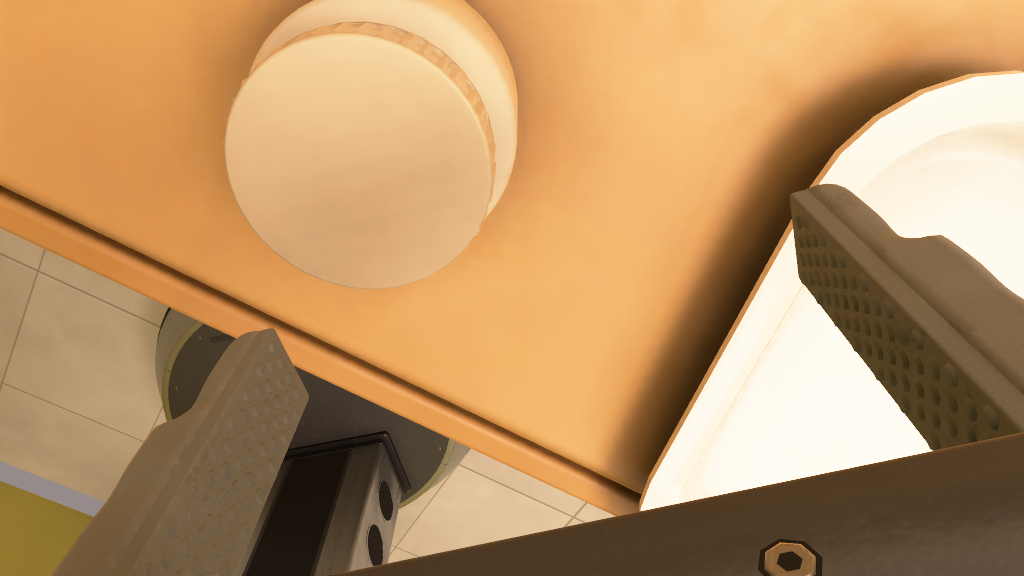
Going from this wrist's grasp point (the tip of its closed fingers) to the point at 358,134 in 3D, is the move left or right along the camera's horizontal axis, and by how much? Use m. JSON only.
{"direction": "left", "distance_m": 0.044}

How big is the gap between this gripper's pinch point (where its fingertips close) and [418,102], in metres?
0.063

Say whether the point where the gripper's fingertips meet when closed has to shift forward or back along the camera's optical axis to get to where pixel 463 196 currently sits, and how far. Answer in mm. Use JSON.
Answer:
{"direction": "forward", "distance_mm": 39}

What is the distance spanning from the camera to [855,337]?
0.122 metres

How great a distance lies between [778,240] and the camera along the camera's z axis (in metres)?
0.284

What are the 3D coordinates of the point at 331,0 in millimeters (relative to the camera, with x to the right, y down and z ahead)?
(-50, -80, 197)

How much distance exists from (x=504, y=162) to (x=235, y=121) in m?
0.077

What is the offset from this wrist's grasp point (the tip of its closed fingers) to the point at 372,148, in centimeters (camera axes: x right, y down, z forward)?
(-4.0, -3.9, 3.3)

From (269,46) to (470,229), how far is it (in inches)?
3.08

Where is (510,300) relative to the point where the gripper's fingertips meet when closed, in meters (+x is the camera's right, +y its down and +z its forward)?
(-0.005, 0.002, 0.146)

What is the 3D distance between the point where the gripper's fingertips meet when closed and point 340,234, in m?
0.071

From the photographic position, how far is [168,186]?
276mm

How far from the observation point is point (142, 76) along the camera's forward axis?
0.840 ft

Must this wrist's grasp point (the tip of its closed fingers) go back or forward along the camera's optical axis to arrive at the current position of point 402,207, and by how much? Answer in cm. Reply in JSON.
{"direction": "forward", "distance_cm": 4.0}

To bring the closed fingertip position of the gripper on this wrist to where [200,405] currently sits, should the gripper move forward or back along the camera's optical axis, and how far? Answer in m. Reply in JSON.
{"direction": "back", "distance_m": 0.021}

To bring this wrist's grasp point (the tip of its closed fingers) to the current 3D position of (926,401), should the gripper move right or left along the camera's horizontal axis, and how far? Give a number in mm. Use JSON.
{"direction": "right", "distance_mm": 54}

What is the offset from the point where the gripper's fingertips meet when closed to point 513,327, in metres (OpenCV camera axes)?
(-0.003, 0.014, 0.152)

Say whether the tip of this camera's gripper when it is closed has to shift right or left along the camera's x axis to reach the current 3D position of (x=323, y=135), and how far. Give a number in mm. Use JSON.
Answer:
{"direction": "left", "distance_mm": 53}

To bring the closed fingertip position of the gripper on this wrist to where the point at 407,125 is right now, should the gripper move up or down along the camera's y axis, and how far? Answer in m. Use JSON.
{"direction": "up", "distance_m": 0.045}

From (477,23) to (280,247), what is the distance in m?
0.093
